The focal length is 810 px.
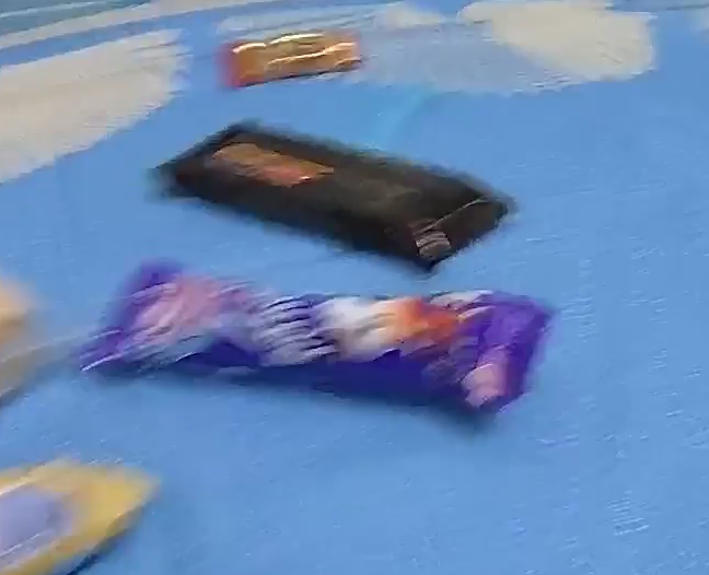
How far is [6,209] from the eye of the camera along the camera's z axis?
29.7cm

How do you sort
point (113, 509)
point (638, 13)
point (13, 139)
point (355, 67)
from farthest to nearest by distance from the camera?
point (638, 13) > point (355, 67) > point (13, 139) > point (113, 509)

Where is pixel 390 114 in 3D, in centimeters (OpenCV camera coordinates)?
(1.5, -7.8, 36.0)

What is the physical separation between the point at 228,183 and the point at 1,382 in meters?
0.114

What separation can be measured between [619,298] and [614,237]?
0.038 metres

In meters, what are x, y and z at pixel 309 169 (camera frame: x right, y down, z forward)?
(-0.016, -0.041, 0.280)

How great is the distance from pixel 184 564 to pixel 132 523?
0.056 ft

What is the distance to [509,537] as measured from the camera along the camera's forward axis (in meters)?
0.159

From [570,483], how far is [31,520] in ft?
0.373

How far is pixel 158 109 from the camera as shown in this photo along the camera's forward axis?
375 millimetres

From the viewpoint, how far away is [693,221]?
0.910 feet

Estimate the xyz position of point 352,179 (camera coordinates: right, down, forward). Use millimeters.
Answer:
(-1, -36, 273)

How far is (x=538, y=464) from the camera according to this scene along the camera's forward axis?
176 mm

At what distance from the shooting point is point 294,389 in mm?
199

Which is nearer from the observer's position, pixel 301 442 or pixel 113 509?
pixel 113 509

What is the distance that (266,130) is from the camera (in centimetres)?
31.0

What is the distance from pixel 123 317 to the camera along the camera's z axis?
209 mm

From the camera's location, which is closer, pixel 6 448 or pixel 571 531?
pixel 571 531

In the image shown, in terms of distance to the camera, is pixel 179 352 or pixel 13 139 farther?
pixel 13 139

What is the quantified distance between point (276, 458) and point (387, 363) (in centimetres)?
3.4

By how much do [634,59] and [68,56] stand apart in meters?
0.315

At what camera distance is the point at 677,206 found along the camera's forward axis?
11.27 inches

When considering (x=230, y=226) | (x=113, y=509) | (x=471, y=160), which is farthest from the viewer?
(x=471, y=160)
